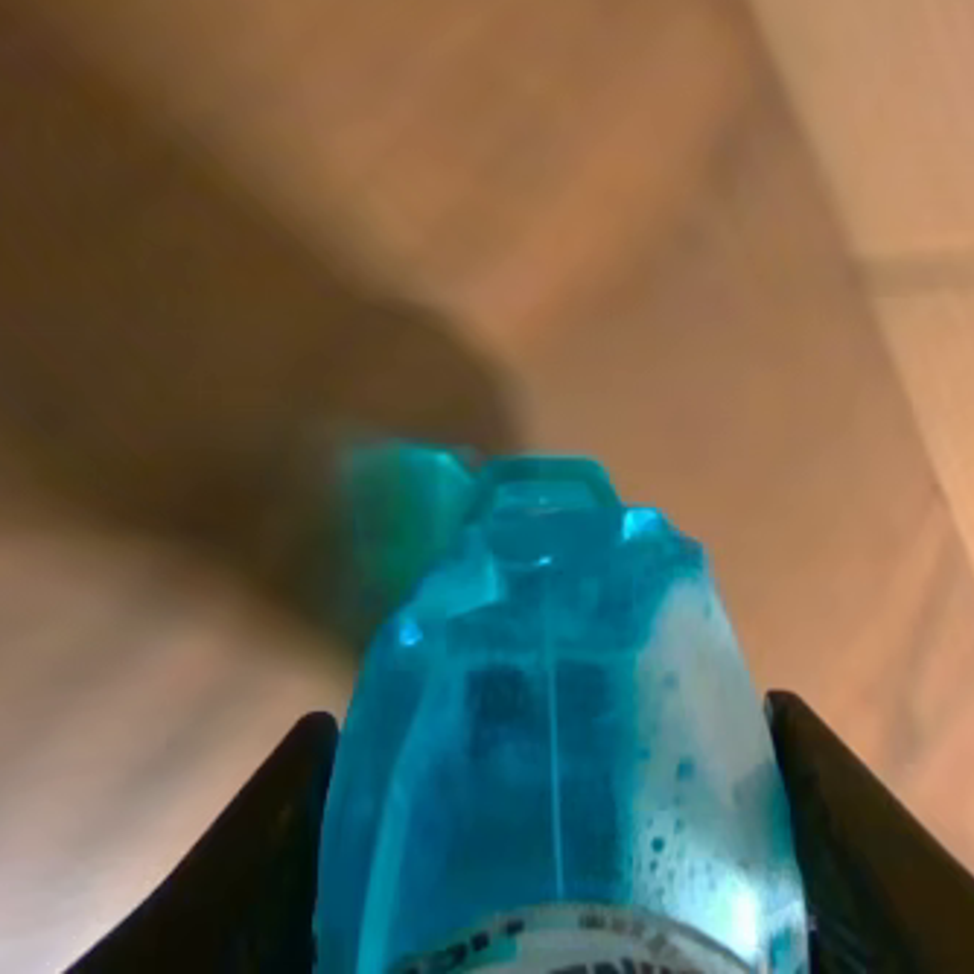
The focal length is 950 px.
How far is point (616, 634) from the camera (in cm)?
7.8
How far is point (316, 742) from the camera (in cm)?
8.2
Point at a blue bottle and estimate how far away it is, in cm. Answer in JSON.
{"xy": [555, 838], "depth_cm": 6.6}
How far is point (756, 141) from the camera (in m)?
0.28
